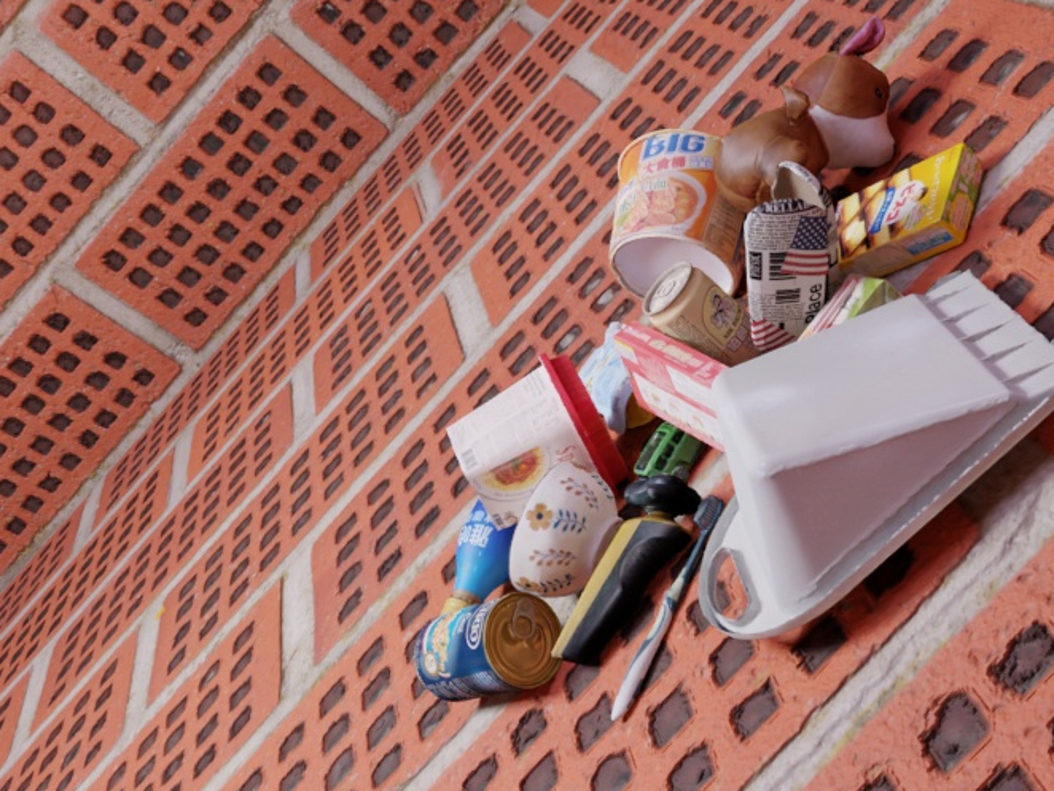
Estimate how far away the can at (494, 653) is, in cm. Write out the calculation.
Opposite edges: (416, 674), (561, 625)
Physical size parallel to the image plane ≈ 12.4 cm
Size in the image = √((561 - 416)² + (674 - 625)²) = 153 px
Focal length ≈ 1460 px
Depth = focal length · physical size / size in the image = 1460 · 12.4 / 153 = 118.3 cm
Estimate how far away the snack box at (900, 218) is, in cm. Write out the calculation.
Opposite edges: (839, 249), (980, 182)
Physical size parallel to the image plane ≈ 12.5 cm
Size in the image = √((980 - 839)² + (249 - 182)²) = 156 px
Depth = focal length · physical size / size in the image = 1460 · 12.5 / 156 = 117.0 cm
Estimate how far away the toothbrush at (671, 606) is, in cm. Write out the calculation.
Opposite edges: (717, 497), (618, 720)
Physical size parallel to the image plane ≈ 18.1 cm
Size in the image = √((717 - 618)² + (720 - 497)²) = 244 px
Depth = focal length · physical size / size in the image = 1460 · 18.1 / 244 = 108.3 cm
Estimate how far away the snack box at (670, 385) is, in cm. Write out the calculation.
Opposite edges: (616, 325), (724, 449)
Physical size parallel to the image plane ≈ 13.0 cm
Size in the image = √((724 - 616)² + (449 - 325)²) = 164 px
Depth = focal length · physical size / size in the image = 1460 · 13.0 / 164 = 115.7 cm
